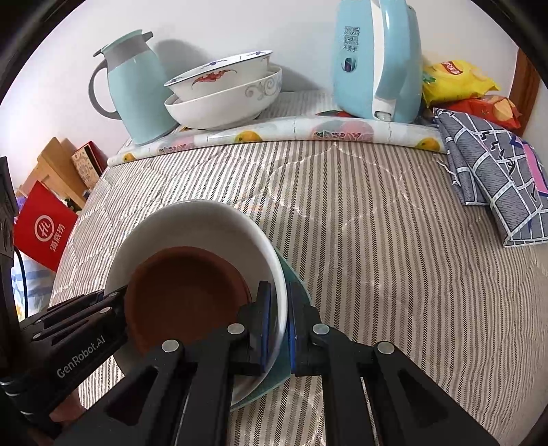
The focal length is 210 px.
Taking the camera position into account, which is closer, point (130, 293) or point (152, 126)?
point (130, 293)

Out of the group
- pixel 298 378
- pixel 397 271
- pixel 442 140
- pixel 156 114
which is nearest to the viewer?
pixel 298 378

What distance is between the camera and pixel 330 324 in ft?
0.49

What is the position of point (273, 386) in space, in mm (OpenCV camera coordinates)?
(-3, 86, 97)

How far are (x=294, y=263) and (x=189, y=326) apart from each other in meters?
0.10

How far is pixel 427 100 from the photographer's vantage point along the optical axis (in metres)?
0.23

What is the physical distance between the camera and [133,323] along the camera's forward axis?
92mm

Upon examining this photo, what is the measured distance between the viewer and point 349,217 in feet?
0.64

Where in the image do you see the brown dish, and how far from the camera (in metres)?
[185, 295], 0.113 metres

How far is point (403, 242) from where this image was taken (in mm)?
171

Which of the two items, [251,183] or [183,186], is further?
[183,186]

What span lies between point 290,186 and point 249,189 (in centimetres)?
4.6

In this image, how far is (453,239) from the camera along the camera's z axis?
0.16m

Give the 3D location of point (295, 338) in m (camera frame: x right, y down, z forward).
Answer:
(0.006, 0.040, 0.074)

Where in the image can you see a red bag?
[45, 230]

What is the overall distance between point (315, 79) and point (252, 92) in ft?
0.66

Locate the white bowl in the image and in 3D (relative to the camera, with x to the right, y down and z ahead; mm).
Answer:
(192, 223), at (-57, -7, 131)

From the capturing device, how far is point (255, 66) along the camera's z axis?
0.712 ft

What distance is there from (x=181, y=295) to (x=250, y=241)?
0.05m

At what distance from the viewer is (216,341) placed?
0.07 meters
